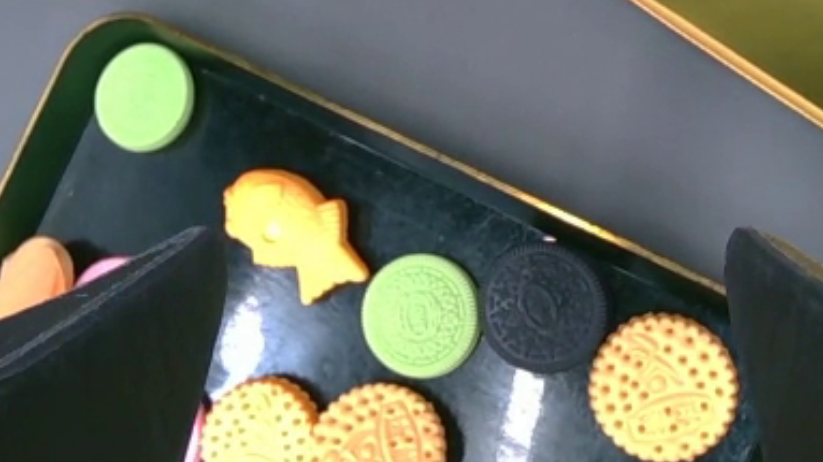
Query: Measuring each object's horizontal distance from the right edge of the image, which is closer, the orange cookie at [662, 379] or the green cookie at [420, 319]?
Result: the orange cookie
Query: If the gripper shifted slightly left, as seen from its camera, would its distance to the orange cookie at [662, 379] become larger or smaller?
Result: larger
